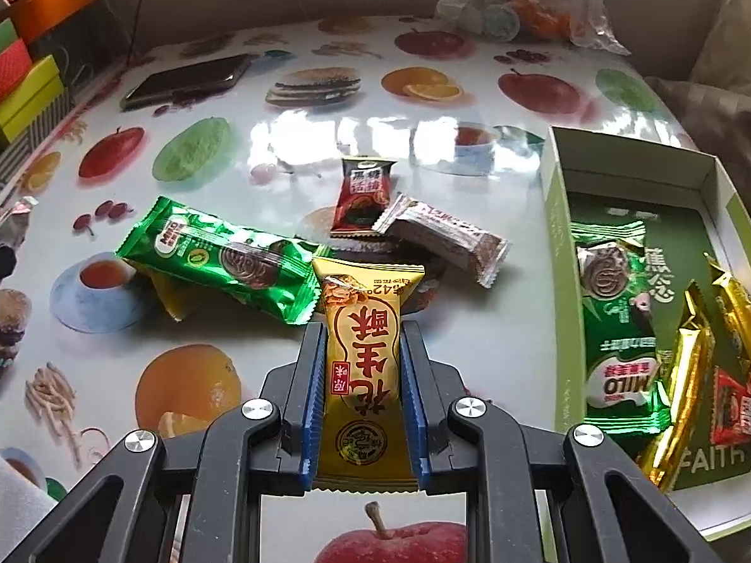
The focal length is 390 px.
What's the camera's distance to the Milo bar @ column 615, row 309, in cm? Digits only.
15.9
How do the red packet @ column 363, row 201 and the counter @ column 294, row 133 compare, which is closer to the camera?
red packet
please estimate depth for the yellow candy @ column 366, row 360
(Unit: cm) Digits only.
10.5
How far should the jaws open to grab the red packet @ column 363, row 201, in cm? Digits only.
3.3
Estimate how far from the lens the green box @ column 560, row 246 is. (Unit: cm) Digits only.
18.7
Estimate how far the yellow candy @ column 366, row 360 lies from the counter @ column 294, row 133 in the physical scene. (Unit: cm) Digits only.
25.0
